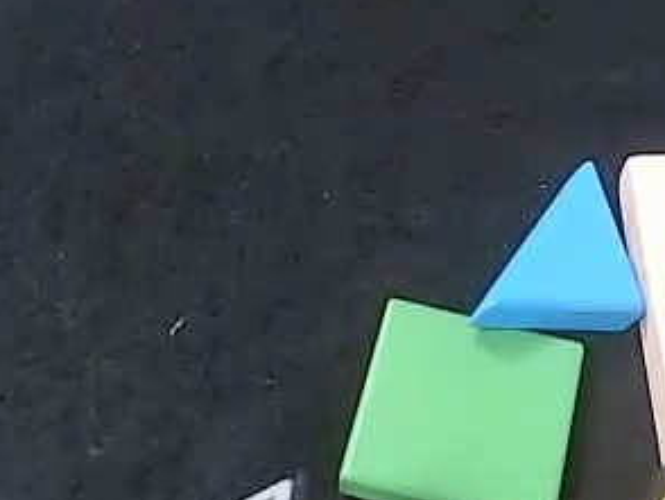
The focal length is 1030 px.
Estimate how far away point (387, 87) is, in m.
0.210
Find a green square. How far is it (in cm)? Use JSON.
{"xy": [462, 415], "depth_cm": 16.8}
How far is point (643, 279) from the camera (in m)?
0.186
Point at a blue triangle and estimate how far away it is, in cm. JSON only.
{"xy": [568, 279], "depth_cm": 18.4}
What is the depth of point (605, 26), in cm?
21.8
